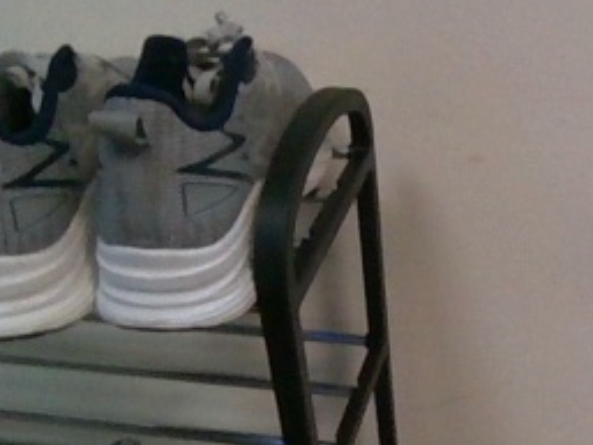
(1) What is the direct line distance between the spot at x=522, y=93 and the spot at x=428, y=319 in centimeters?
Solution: ~19.6 cm
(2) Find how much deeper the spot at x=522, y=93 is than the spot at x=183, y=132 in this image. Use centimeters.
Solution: ~11.3 cm
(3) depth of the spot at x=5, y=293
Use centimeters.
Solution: ~50.3 cm
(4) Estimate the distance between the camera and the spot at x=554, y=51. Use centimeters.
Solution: ~56.6 cm
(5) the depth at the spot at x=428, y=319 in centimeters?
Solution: ~69.2 cm
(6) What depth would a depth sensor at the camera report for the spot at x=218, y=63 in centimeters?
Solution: ~49.7 cm
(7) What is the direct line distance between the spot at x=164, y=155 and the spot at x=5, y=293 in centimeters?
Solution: ~11.4 cm
